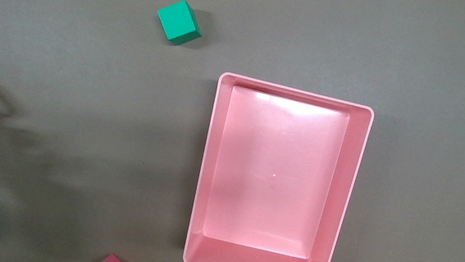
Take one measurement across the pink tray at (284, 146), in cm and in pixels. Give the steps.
Real size ≈ 24.2 cm
Edge pixels: (202, 167), (347, 202)
Size in the image = sqrt((347 - 202)^2 + (202 - 167)^2) = 149 px
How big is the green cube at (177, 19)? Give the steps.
Real size ≈ 6.0 cm
Edge pixels: (172, 4), (186, 41)
Size in the image = sqrt((186 - 172)^2 + (41 - 4)^2) = 40 px
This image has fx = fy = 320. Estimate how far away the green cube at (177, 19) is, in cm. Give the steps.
Distance = focal length * real size / size in the image = 320 * 6.0 / 40 = 48.0 cm
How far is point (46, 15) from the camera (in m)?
0.550
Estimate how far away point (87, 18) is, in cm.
55.0
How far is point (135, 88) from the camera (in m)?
0.572
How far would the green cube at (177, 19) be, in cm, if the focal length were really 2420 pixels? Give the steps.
Distance = focal length * real size / size in the image = 2420 * 6.0 / 40 = 363.0 cm
